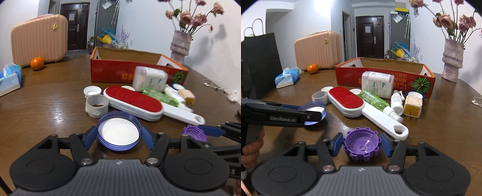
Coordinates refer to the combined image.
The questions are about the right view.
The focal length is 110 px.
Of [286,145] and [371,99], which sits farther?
[371,99]

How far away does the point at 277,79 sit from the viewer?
0.422 metres

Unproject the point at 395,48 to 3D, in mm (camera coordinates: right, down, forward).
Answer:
(869, -1521, 2488)

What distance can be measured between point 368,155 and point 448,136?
7.09 inches

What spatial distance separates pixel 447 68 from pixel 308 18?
3392mm

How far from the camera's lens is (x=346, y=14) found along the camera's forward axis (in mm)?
2867

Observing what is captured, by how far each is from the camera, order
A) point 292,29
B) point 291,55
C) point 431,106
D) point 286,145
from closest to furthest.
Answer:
point 286,145 < point 431,106 < point 292,29 < point 291,55

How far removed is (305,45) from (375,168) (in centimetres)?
74.8

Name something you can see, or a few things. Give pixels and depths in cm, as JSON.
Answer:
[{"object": "lint brush", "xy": [355, 103], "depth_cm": 23.8}, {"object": "purple cap", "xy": [362, 145], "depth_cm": 15.2}, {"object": "red box", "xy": [349, 76], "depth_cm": 35.8}]

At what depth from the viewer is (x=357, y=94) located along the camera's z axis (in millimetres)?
323

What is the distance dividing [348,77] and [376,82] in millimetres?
119

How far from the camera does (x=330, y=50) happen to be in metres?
0.564

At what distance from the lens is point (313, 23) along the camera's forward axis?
7.107ft

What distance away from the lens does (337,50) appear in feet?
1.995

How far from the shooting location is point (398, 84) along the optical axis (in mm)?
314

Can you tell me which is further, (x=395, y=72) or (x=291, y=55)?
(x=291, y=55)

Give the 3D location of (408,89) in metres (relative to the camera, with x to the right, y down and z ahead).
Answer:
(0.139, -0.055, 0.312)

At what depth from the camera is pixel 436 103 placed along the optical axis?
287mm
